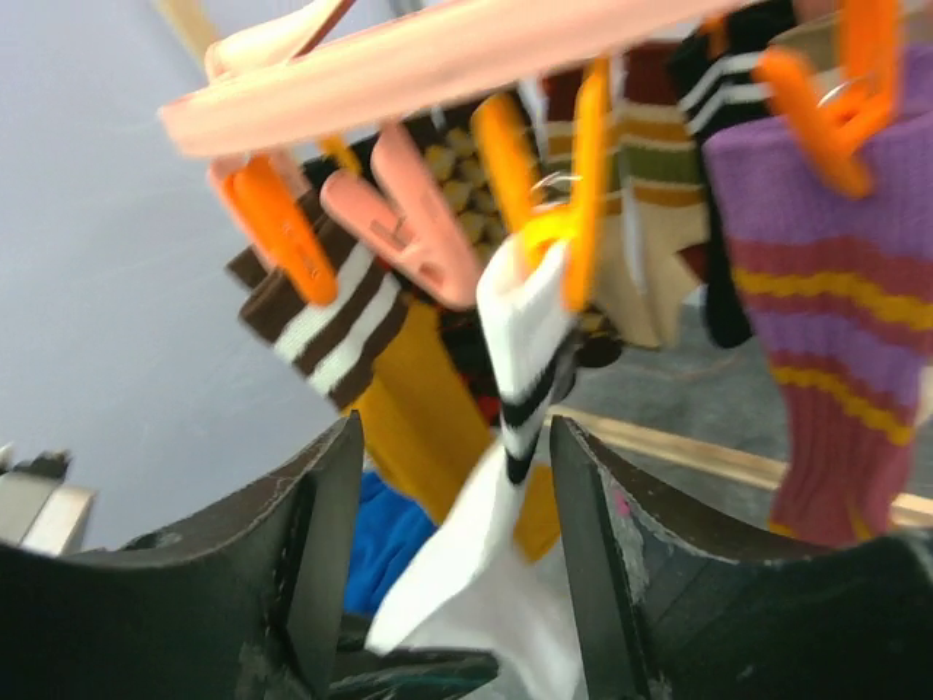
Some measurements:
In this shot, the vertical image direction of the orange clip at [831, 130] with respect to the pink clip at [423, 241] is up.
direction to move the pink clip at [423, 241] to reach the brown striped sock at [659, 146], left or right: right
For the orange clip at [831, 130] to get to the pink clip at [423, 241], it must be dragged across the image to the left.
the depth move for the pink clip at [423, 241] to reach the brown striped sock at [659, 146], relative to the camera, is farther
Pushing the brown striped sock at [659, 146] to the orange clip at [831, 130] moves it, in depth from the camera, closer
